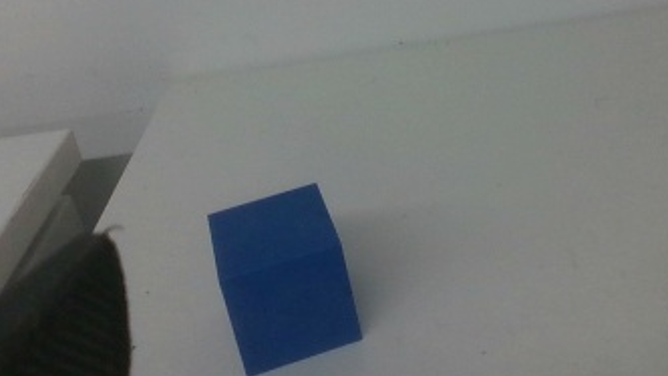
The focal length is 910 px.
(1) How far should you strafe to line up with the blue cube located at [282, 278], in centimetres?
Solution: left by 4.0 cm
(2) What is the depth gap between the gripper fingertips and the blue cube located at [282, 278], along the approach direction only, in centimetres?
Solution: approx. 20.2 cm
